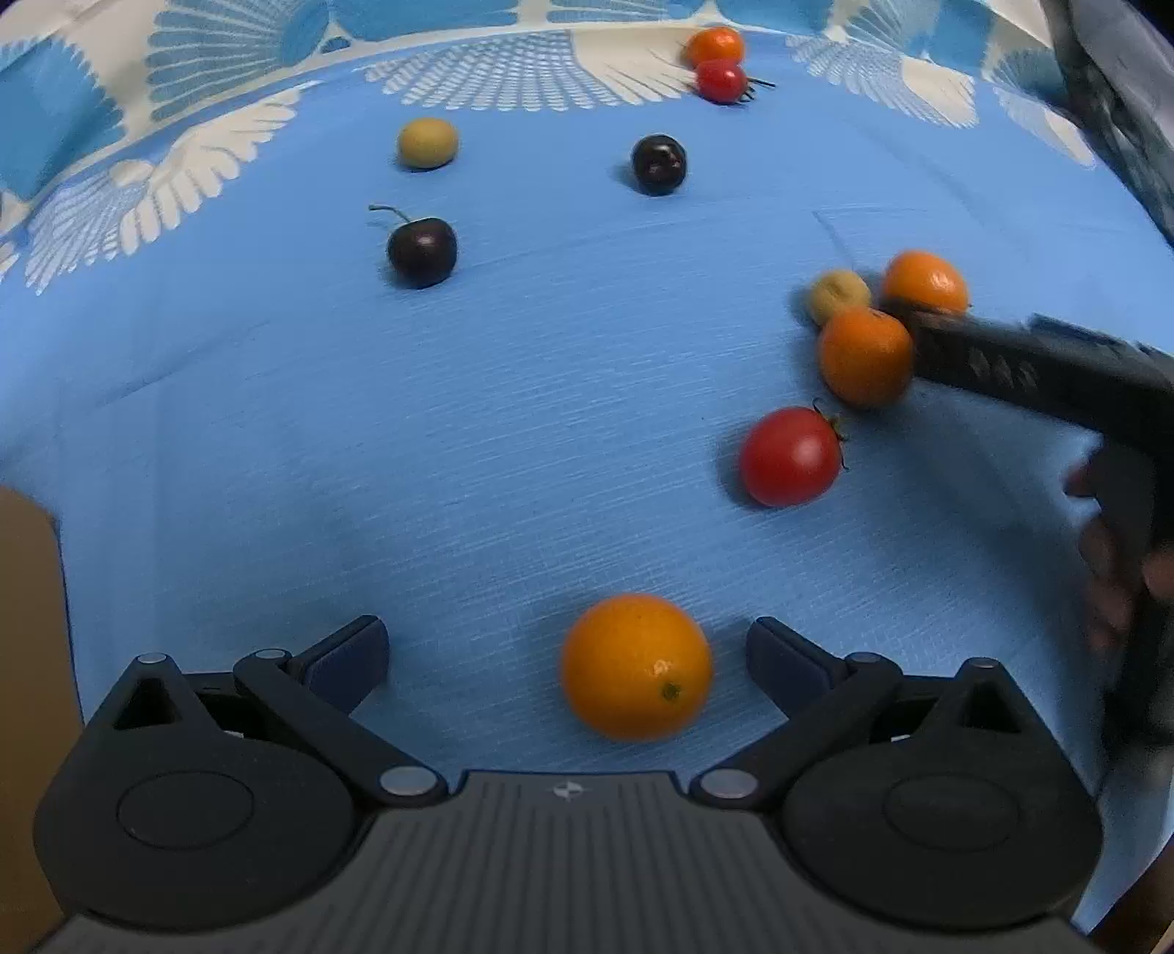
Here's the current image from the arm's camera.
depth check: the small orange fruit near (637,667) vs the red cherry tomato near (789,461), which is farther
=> It would be the red cherry tomato.
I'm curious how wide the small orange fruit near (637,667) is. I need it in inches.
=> Around 1.4 inches across.
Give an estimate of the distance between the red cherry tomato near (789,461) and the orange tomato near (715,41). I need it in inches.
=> I get 12.2 inches.
